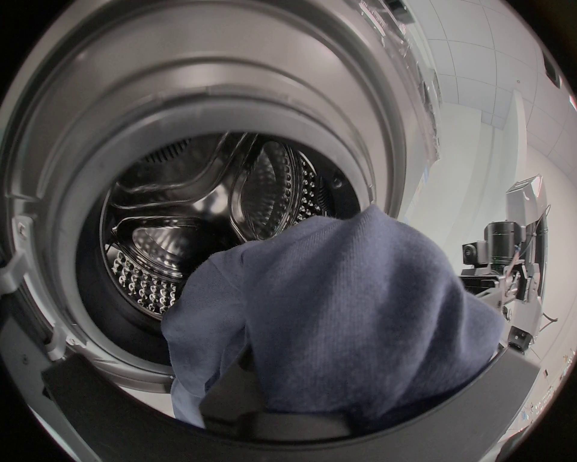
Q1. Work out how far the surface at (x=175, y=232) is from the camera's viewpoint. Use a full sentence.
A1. Relative to the camera, the surface at (x=175, y=232) sits at a depth of 32.9cm.

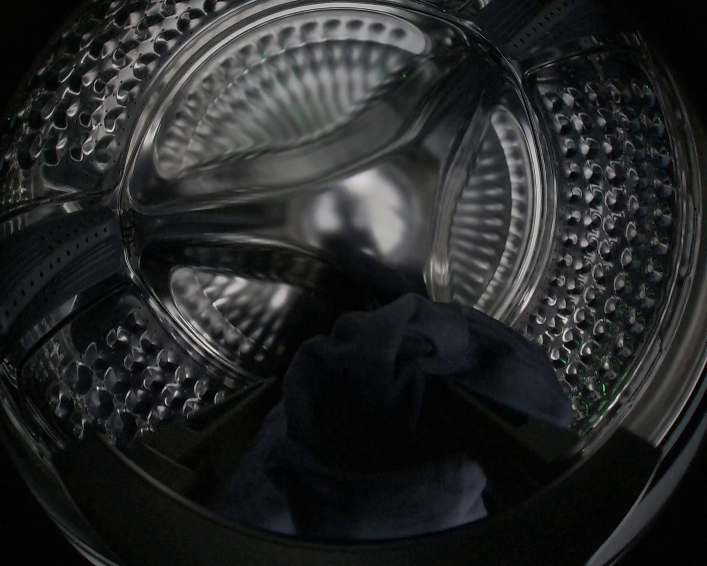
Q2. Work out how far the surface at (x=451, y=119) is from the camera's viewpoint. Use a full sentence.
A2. Relative to the camera, the surface at (x=451, y=119) sits at a depth of 10.8cm.

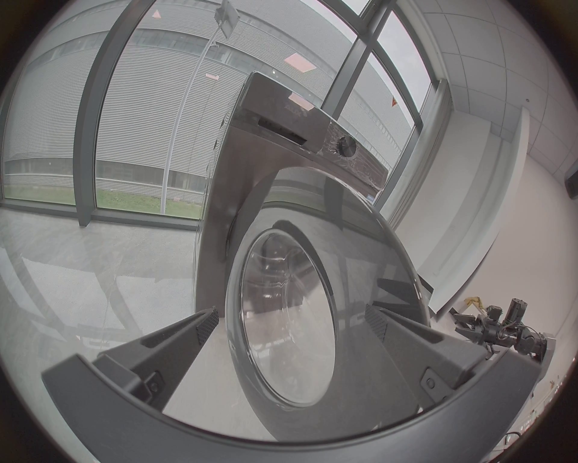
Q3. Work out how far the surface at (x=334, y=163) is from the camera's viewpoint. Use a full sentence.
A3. Relative to the camera, the surface at (x=334, y=163) sits at a depth of 40.1cm.

